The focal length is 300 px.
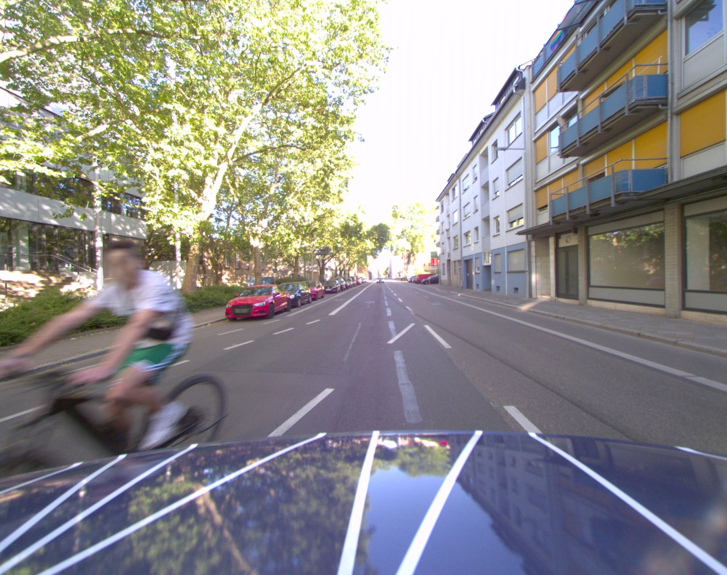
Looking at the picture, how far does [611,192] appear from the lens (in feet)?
29.8

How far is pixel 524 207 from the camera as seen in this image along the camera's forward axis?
688 inches

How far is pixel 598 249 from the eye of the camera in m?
12.3

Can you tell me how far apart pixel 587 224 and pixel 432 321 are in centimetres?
792

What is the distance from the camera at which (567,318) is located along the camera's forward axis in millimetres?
10514

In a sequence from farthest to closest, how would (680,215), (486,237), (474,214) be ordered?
1. (474,214)
2. (486,237)
3. (680,215)

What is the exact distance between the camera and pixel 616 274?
12.3m

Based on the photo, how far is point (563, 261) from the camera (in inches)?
557

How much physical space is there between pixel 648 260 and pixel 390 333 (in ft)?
39.0

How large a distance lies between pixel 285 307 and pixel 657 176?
1444cm

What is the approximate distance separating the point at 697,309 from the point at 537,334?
14.8 ft

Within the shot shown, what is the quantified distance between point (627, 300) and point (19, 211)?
31506 millimetres

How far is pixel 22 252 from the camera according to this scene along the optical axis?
65.9 feet

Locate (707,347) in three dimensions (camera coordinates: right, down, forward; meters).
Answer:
(7.24, 1.25, 6.07)

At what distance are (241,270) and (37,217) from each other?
3341 cm

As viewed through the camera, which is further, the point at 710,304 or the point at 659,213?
the point at 659,213

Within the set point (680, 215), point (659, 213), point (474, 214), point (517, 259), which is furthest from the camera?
point (474, 214)

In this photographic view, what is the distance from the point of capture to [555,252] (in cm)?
1452

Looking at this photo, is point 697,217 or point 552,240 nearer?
point 697,217

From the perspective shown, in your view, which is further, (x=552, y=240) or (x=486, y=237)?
(x=486, y=237)

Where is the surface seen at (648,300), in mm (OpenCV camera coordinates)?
(9415, 412, 9570)

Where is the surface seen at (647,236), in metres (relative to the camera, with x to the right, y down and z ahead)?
(11.94, -2.15, 12.14)

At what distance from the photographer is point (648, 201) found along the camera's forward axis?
27.4ft
